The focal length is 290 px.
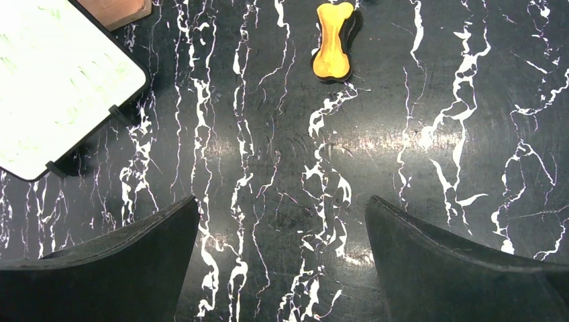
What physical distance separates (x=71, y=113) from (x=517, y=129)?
508 millimetres

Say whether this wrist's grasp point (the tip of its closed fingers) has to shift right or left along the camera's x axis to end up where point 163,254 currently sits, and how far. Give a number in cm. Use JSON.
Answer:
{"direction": "left", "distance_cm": 3.6}

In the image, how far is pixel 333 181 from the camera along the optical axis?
0.965ft

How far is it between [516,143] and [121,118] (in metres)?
0.45

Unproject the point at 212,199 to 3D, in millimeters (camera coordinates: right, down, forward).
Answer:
(-87, 43, 350)

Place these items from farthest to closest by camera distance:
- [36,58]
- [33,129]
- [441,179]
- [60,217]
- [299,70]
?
[60,217], [33,129], [36,58], [299,70], [441,179]

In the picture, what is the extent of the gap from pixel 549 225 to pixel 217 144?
0.32 m

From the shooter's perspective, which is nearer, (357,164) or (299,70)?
(357,164)

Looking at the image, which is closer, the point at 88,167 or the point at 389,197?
the point at 389,197

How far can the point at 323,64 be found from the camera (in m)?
0.28

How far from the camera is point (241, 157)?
0.34 m

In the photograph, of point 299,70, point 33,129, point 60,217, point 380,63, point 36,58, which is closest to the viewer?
point 380,63

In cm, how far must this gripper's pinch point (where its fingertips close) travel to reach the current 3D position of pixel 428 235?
7.8

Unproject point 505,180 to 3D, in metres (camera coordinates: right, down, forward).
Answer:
(0.182, 0.013, 0.237)

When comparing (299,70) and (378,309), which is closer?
(378,309)

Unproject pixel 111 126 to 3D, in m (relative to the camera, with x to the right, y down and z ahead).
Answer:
(-0.258, -0.056, 0.428)

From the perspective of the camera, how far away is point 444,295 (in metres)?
0.07

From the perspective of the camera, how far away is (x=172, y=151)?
379 millimetres

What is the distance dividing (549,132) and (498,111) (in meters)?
0.04

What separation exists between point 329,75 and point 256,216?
0.17m

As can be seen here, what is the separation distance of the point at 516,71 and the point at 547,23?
4.1 cm

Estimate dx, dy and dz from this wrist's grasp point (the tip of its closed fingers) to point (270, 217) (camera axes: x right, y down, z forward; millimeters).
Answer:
(-8, 40, 169)

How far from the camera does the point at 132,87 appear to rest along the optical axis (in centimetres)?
37.8

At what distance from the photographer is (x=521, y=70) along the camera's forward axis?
23.7 cm

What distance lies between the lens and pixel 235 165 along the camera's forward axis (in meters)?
0.34

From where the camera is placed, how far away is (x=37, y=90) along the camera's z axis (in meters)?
0.37

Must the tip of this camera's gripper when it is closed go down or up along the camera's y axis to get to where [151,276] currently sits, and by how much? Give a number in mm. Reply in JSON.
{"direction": "down", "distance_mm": 20}
